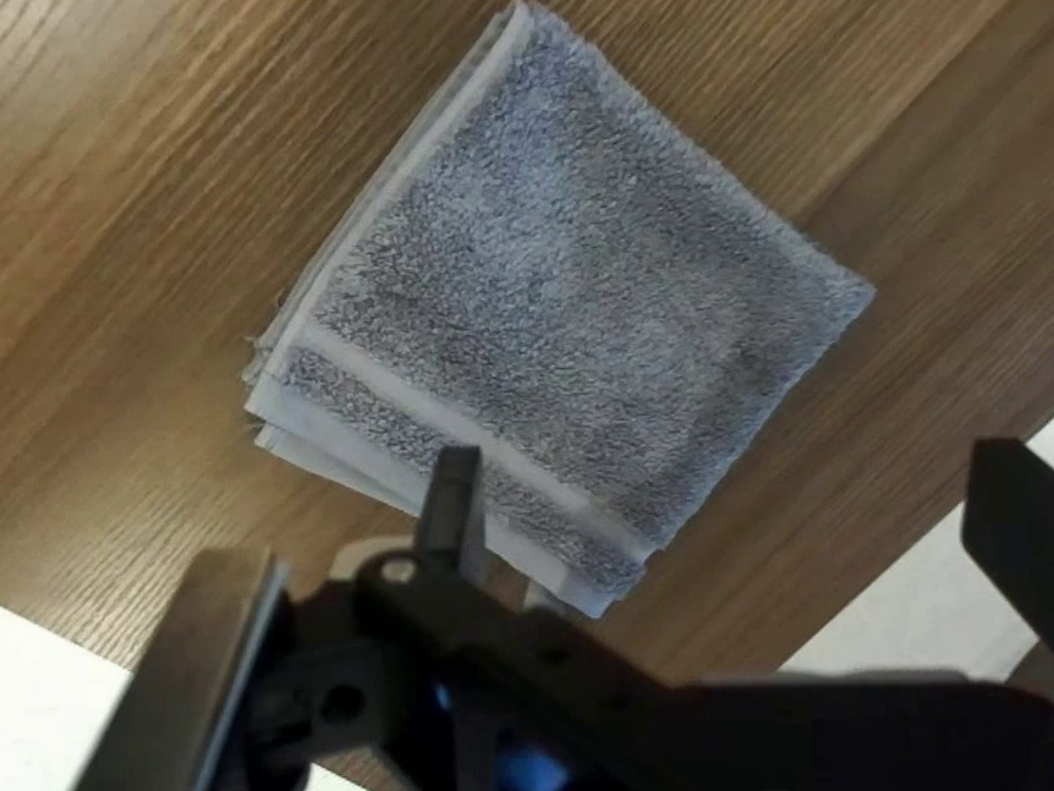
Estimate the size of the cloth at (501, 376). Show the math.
True span ≈ 16.8 cm
Edges: (393, 507), (695, 144)
Span in the image = sqrt((695 - 393)^2 + (507 - 144)^2) = 472 px
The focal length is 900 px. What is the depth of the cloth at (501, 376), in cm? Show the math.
Depth = focal length * true span / span in the image = 900 * 16.8 / 472 = 32.0 cm
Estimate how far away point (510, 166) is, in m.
0.278
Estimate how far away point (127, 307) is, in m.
0.301
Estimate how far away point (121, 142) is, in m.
0.281
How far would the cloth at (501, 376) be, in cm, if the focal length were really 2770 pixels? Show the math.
Depth = focal length * true span / span in the image = 2770 * 16.8 / 472 = 98.6 cm
